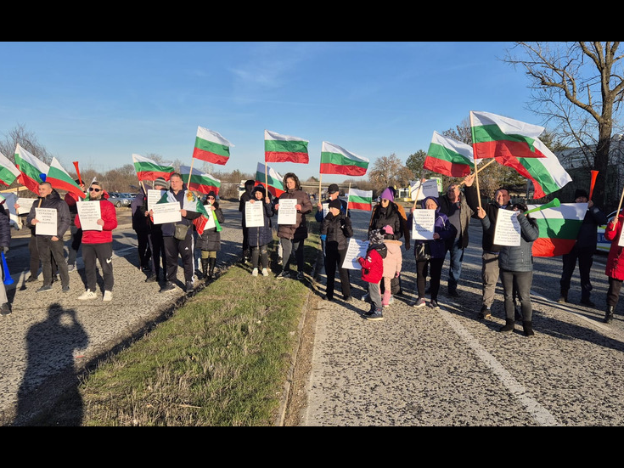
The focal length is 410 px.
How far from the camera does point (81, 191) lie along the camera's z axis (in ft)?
28.5

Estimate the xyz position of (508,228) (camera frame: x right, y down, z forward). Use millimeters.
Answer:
(2702, -69, 5516)

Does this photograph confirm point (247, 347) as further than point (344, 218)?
No

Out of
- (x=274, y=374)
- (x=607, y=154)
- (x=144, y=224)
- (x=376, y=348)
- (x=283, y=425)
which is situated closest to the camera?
(x=283, y=425)

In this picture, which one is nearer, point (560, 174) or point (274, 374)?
point (274, 374)

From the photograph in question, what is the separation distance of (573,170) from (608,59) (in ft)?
58.5

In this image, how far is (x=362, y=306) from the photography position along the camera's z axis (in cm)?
702

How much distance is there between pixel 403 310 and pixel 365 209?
3.37 meters

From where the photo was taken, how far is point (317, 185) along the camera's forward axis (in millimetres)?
53440

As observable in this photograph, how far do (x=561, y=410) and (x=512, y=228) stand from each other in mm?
2636

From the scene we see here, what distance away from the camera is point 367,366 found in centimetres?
454

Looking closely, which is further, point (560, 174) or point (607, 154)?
point (607, 154)

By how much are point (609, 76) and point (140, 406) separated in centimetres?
2366

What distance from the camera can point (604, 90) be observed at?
19.0 meters

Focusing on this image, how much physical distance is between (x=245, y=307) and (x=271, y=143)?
4.22 metres

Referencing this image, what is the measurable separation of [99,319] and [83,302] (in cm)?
114

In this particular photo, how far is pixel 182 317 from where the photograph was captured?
602 cm

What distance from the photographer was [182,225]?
25.5ft

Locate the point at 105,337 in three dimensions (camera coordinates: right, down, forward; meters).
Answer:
(-2.70, 1.36, 5.57)

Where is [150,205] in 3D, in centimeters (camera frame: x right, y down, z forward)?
(-295, -53, 774)

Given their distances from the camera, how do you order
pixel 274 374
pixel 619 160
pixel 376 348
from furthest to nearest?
pixel 619 160 > pixel 376 348 > pixel 274 374

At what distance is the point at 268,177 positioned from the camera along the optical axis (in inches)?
451

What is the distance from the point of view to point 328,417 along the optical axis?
3487mm
